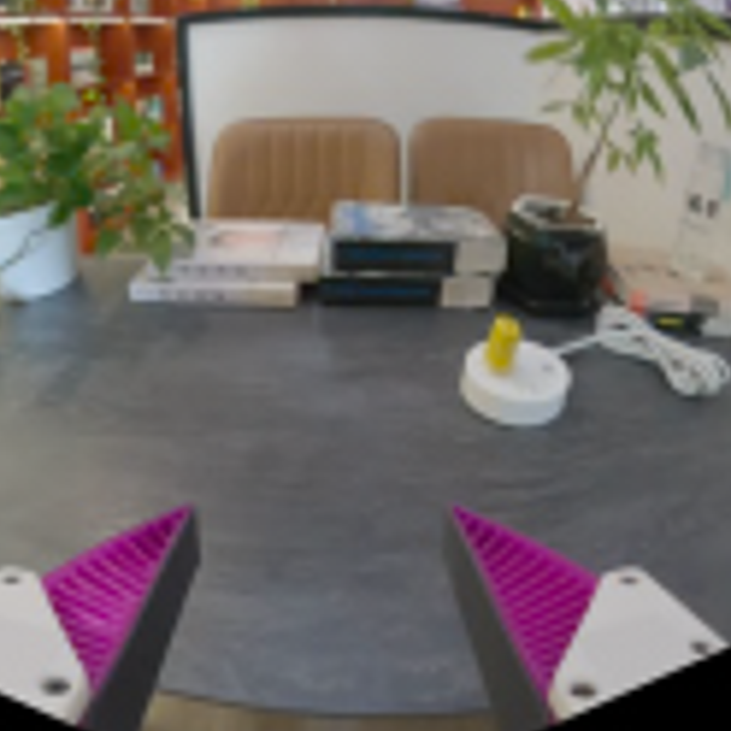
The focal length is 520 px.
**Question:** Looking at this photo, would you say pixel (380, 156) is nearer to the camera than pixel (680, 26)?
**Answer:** nope

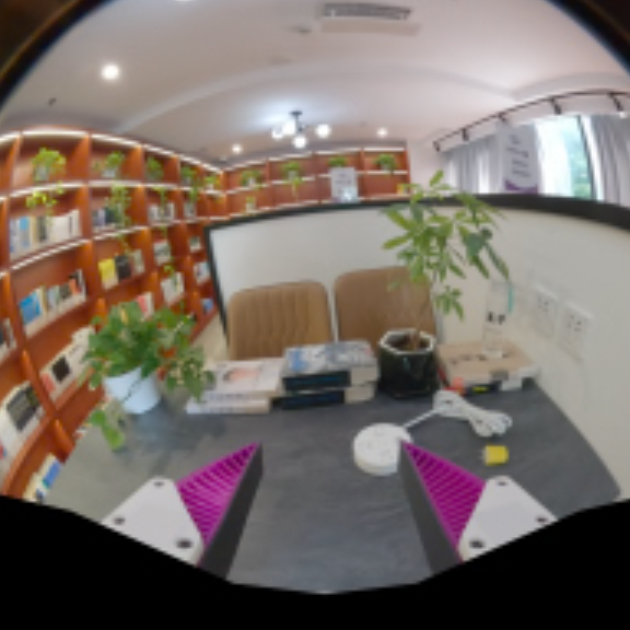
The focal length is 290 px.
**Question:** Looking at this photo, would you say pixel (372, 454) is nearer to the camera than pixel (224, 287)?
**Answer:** yep

